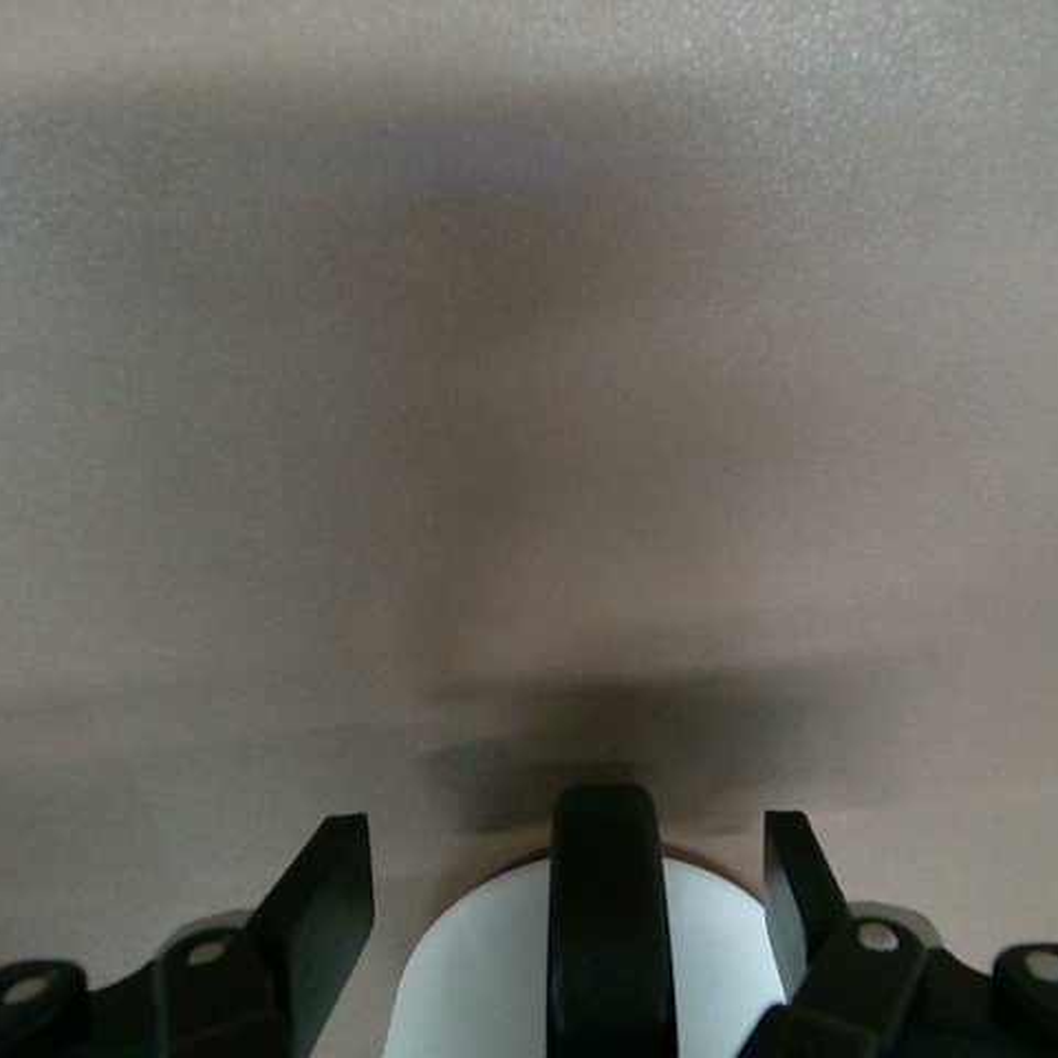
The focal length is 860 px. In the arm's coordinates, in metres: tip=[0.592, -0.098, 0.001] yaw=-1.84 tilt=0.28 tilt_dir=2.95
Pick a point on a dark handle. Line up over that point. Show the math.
Dark handle: at (613, 926)
Spot straight below the gripper: (567, 805)
Error right in the image ≈ 0.007 m
Error up in the image ≈ 0.022 m, ignoring height (the point only appears below the landing spot because of the viewpoint)
Image right, in the arm's axes = (cos(yaw), sin(yaw)) = (cos(-1.84), sin(-1.84)) = (-0.266, -0.964)
Image up, in the arm's axes = (-sin(yaw), cos(yaw)) = (0.964, -0.266)
Move = error right × image right + error up × image up = 0.007 × (-0.266, -0.964) + 0.022 × (0.964, -0.266) = (0.019, -0.013) m
Target = tip + move = (0.592, -0.098) + (0.019, -0.013) = (0.611, -0.111) m
Length of the move = √(0.019² + (-0.013)²) = 0.023 m
Lined up already (within 0.02 m)? 0.023 ≥ 0.02, so no
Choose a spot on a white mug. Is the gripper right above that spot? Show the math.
White mug: at (466, 970)
Spot straight below the gripper: (567, 805)
Error right in the image ≈ -0.019 m
Error up in the image ≈ -0.015 m
Image right, in the arm's axes = (cos(yaw), sin(yaw)) = (cos(-1.84), sin(-1.84)) = (-0.266, -0.964)
Image up, in the arm's axes = (-sin(yaw), cos(yaw)) = (0.964, -0.266)
Move = error right × image right + error up × image up = -0.019 × (-0.266, -0.964) + (-0.015) × (0.964, -0.266) = (-0.009, 0.022) m
Target = tip + move = (0.592, -0.098) + (-0.009, 0.022) = (0.583, -0.076) m
Length of the move = √((-0.009)² + 0.022²) = 0.024 m
Lined up (within 0.02 m)? 0.024 ≥ 0.02, so no
